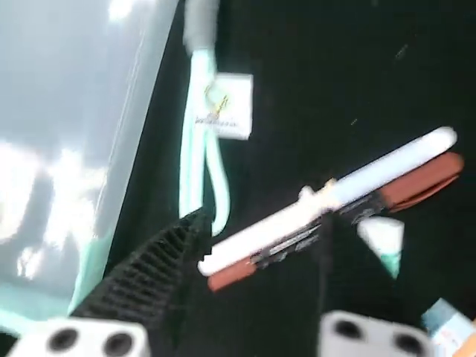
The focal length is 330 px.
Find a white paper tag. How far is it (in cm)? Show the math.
Location: (227, 113)
Edge pixels: (223, 137), (226, 74)
Size in pixels = sqrt((226 - 223)^2 + (137 - 74)^2) = 63 px
True size ≈ 3.2 cm
Distance = focal length * true size / size in pixels = 330 * 3.2 / 63 = 16.8 cm
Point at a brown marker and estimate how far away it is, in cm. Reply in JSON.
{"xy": [422, 182], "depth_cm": 16.9}
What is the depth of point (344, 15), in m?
0.170
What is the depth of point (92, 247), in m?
0.171
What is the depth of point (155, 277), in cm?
9.6
